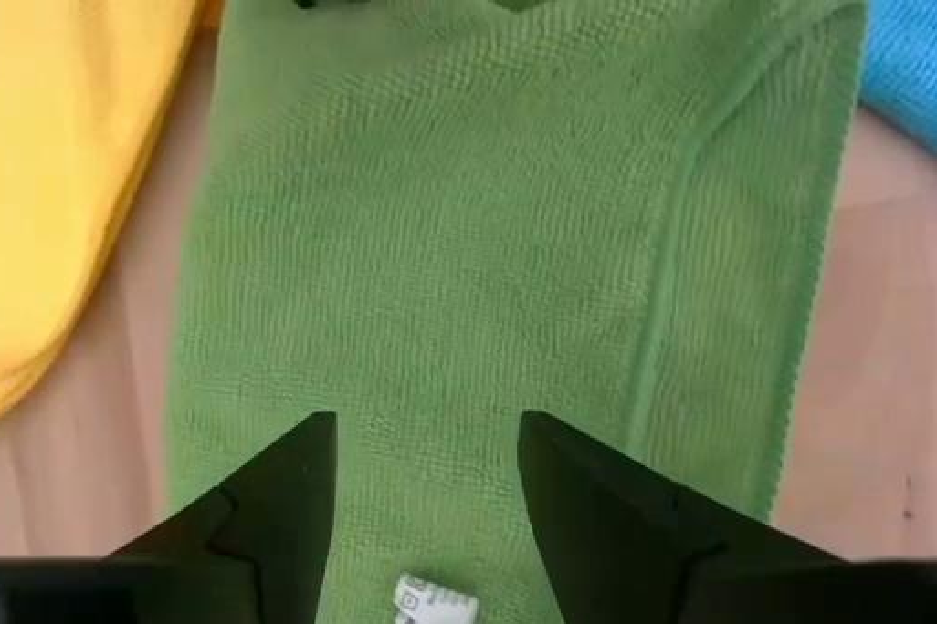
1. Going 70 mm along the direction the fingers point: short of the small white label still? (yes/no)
no
